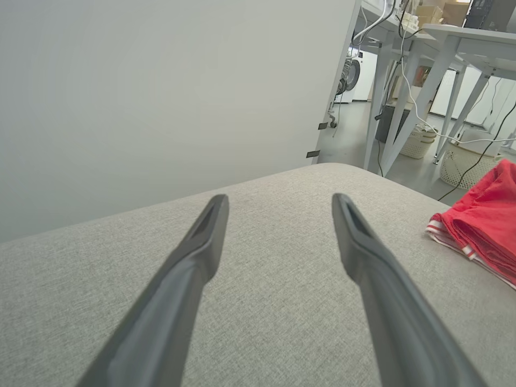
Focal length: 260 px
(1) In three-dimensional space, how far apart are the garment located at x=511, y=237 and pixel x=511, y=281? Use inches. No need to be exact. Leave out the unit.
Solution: 2
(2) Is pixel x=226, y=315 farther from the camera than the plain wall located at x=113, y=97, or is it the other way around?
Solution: plain wall located at x=113, y=97
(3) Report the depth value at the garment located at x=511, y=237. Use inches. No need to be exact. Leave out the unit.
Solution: 12
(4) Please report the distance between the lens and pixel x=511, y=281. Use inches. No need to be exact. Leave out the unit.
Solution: 12
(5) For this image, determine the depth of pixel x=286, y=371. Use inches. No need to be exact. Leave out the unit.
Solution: 7
